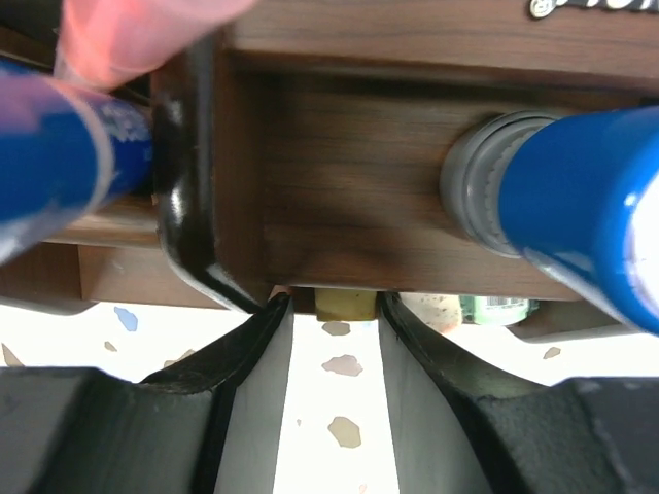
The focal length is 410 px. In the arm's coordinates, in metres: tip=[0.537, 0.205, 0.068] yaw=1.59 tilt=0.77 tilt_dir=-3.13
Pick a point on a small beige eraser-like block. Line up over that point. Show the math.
Small beige eraser-like block: pixel (337, 304)
Where the gripper would land: (333, 301)
Error right in the image: about 0.001 m
Error up in the image: about 0.003 m
Image right, in the arm's axes = (cos(yaw), sin(yaw)) = (cos(1.59), sin(1.59)) = (-0.019, 1.000)
Image up, in the arm's axes = (-sin(yaw), cos(yaw)) = (-1.000, -0.019)
Move = error right * image right + error up * image up = 0.001 * (-0.019, 1.000) + 0.003 * (-1.000, -0.019) = (-0.003, 0.001) m
Goal = tip + move = (0.537, 0.205) + (-0.003, 0.001) = (0.534, 0.206) m
Distance to move = sqrt((-0.003)^2 + 0.001^2) = 0.003 m
Lined up before the move (within 0.02 m)? 0.003 < 0.02, so yes
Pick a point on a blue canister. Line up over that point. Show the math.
Blue canister: pixel (74, 143)
Where the gripper would land: (333, 301)
Error right in the image: about -0.025 m
Error up in the image: about 0.040 m
Image right, in the arm's axes = (cos(yaw), sin(yaw)) = (cos(1.59), sin(1.59)) = (-0.019, 1.000)
Image up, in the arm's axes = (-sin(yaw), cos(yaw)) = (-1.000, -0.019)
Move = error right * image right + error up * image up = -0.025 * (-0.019, 1.000) + 0.040 * (-1.000, -0.019) = (-0.040, -0.026) m
Goal = tip + move = (0.537, 0.205) + (-0.040, -0.026) = (0.497, 0.179) m
Distance to move = sqrt((-0.040)^2 + (-0.026)^2) = 0.048 m
Lined up before the move (within 0.02 m)? 0.048 >= 0.02, so no
